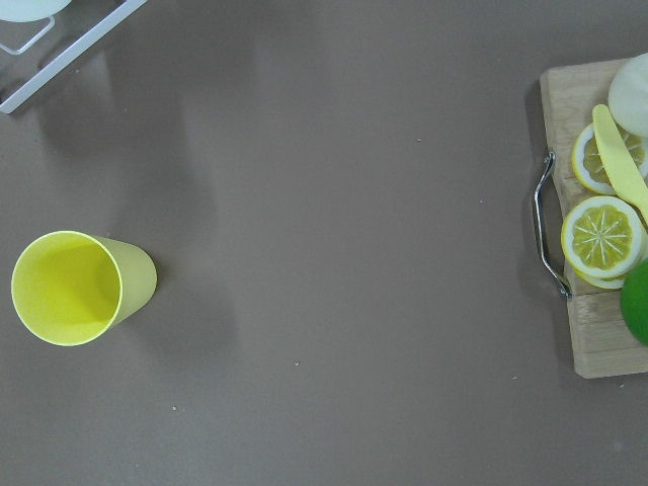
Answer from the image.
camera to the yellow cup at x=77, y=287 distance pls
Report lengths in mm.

About 367 mm

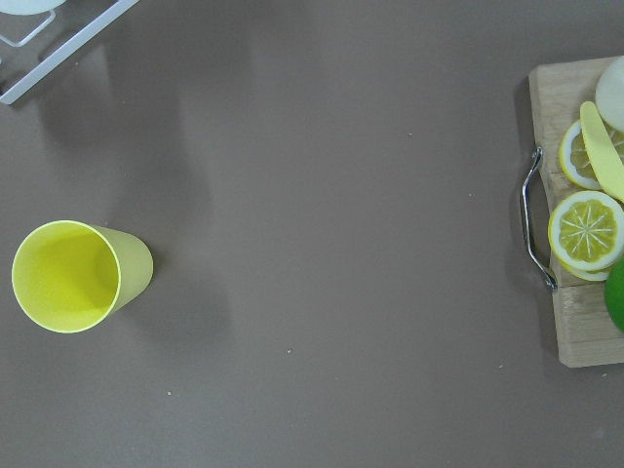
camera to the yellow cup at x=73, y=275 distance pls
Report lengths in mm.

About 360 mm

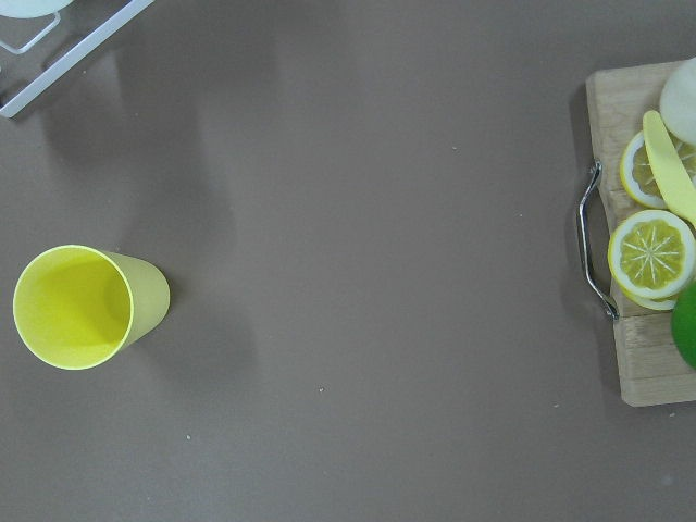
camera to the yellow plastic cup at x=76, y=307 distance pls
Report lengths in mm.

About 357 mm

